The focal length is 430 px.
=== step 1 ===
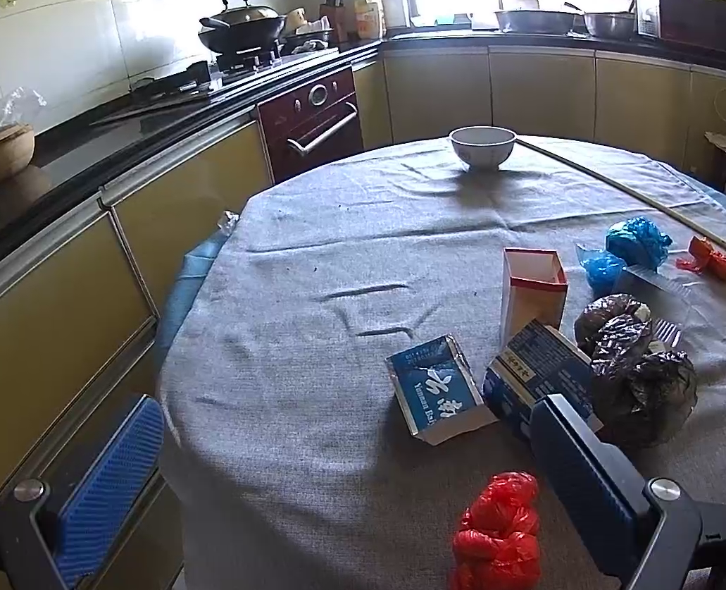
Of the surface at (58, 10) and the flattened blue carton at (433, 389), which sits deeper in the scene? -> For the surface at (58, 10) versus the flattened blue carton at (433, 389), the deeper object is the surface at (58, 10).
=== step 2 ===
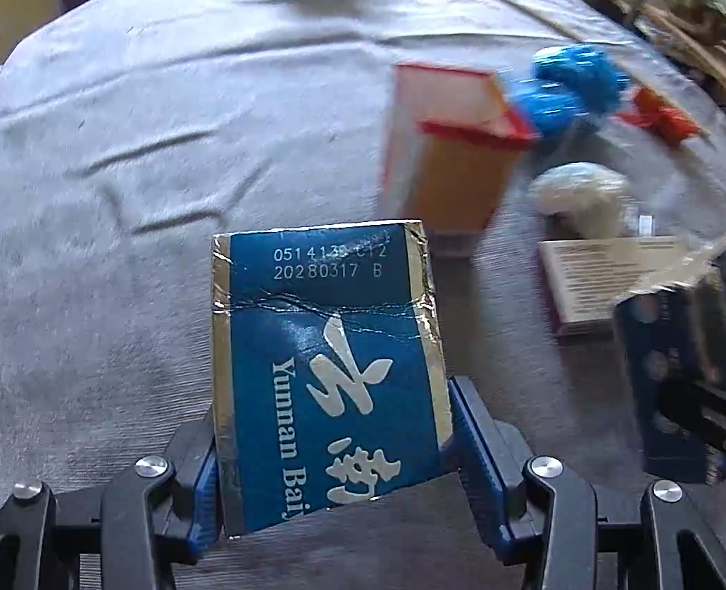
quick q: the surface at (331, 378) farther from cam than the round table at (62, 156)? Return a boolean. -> False
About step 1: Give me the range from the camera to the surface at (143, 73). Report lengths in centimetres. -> The estimated depth of the surface at (143, 73) from the camera is 111.3 cm.
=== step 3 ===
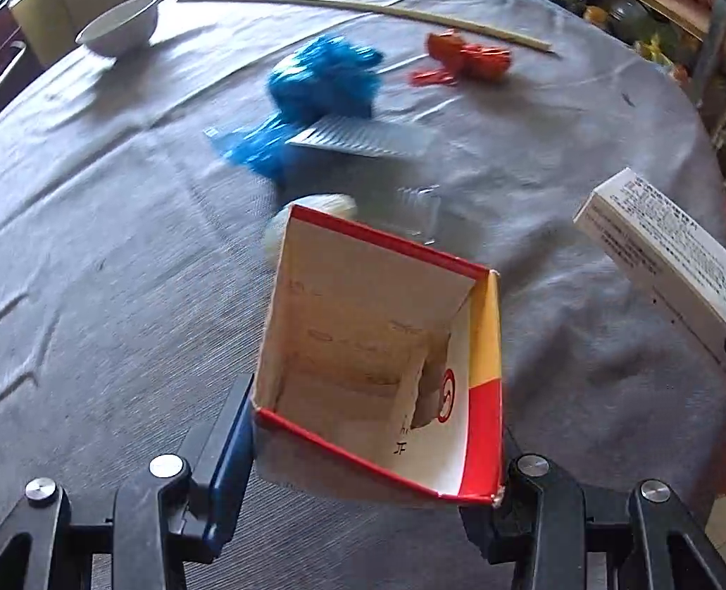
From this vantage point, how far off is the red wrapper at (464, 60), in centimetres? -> In this image, the depth of the red wrapper at (464, 60) is roughly 28.9 cm.
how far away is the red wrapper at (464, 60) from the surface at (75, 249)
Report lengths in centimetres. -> The straight-line distance between the surface at (75, 249) and the red wrapper at (464, 60) is 32.2 cm.
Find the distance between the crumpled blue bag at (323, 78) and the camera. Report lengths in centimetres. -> In camera coordinates, the crumpled blue bag at (323, 78) has a depth of 23.2 cm.
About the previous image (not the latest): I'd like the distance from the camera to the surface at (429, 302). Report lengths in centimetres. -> The surface at (429, 302) appears at a camera distance of 10.5 cm.
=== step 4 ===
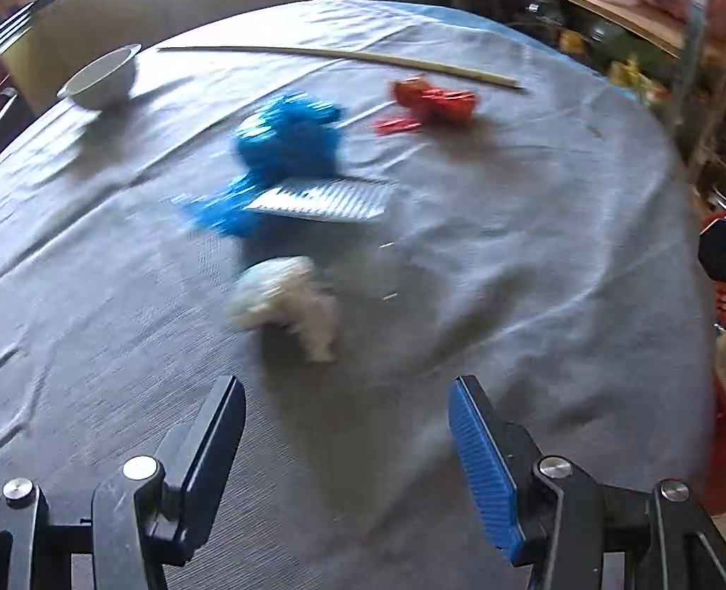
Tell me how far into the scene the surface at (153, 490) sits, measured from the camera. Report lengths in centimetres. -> The surface at (153, 490) sits 7.0 cm from the camera.
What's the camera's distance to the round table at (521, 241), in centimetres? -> The estimated depth of the round table at (521, 241) from the camera is 24.5 cm.
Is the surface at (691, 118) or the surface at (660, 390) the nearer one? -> Measured from the camera, the closer of the surface at (691, 118) and the surface at (660, 390) is the surface at (660, 390).
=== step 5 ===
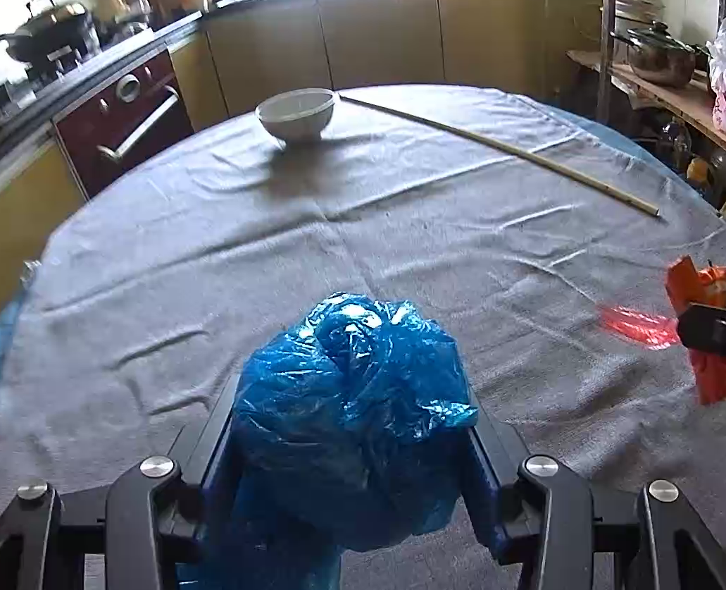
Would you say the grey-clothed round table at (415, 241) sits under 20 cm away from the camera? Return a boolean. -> False
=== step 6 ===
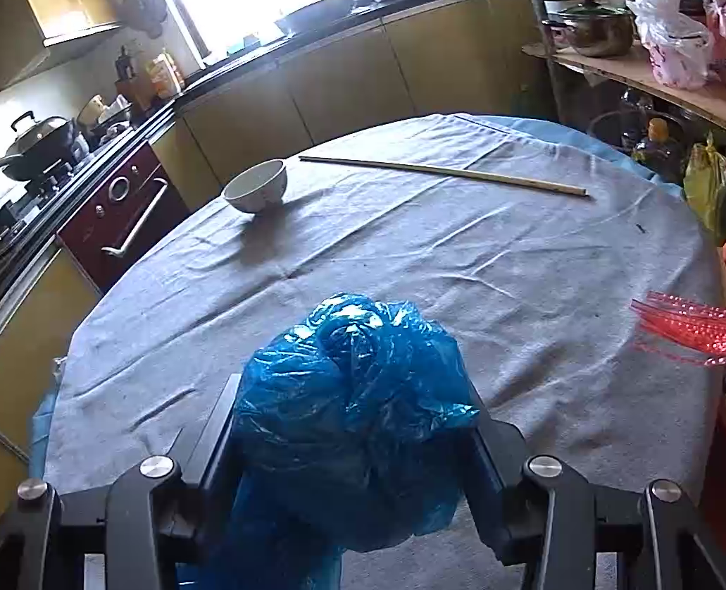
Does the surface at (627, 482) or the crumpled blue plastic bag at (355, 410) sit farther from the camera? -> Between the surface at (627, 482) and the crumpled blue plastic bag at (355, 410), the greater distance from the camera belongs to the surface at (627, 482).
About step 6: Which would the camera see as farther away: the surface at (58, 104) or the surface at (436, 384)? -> Comparing the surface at (436, 384) and the surface at (58, 104), the more distant object is the surface at (58, 104).
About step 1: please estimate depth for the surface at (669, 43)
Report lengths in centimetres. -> The range from the camera to the surface at (669, 43) is 121.1 cm.
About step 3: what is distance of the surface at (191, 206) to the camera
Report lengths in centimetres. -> The depth of the surface at (191, 206) is 26.4 cm.
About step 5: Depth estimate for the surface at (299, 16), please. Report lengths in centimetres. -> The depth of the surface at (299, 16) is 129.3 cm.
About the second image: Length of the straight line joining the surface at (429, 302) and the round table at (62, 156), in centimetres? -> Measured point to point, the surface at (429, 302) and the round table at (62, 156) are 27.3 cm apart.
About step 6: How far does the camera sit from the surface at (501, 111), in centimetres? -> The camera sees the surface at (501, 111) at a depth of 156.4 cm.
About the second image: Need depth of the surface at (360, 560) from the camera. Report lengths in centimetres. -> The range from the camera to the surface at (360, 560) is 14.0 cm.
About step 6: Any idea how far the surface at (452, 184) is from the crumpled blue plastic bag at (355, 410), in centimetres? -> The distance of the surface at (452, 184) from the crumpled blue plastic bag at (355, 410) is about 50.0 cm.
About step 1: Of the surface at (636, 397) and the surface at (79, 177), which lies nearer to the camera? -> Between the surface at (636, 397) and the surface at (79, 177), the lens is nearest to the surface at (636, 397).
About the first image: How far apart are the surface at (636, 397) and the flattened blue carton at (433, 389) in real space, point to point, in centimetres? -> As the crow flies, the surface at (636, 397) to the flattened blue carton at (433, 389) is 14.1 cm.
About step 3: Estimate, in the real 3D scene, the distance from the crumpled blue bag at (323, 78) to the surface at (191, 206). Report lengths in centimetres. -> The estimated distance from the surface at (191, 206) to the crumpled blue bag at (323, 78) is 11.8 cm.
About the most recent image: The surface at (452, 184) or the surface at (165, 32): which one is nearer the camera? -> Weighing the surface at (452, 184) against the surface at (165, 32) for camera distance, the nearer is the surface at (452, 184).
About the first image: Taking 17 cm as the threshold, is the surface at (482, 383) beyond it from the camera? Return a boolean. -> True
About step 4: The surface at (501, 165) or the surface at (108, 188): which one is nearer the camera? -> Comparing the surface at (501, 165) with the surface at (108, 188), the nearer to the camera is the surface at (501, 165).
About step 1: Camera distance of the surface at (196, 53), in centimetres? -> The scene depth at the surface at (196, 53) is 131.5 cm.
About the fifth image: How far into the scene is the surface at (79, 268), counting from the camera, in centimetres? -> The range from the camera to the surface at (79, 268) is 45.1 cm.
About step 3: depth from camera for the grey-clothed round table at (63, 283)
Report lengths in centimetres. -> The camera sees the grey-clothed round table at (63, 283) at a depth of 24.7 cm.
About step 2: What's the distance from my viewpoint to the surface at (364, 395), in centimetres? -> Measured from the camera, the surface at (364, 395) is 9.2 cm away.
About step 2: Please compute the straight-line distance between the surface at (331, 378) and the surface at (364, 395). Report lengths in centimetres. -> A straight line from the surface at (331, 378) to the surface at (364, 395) would be 0.8 cm long.
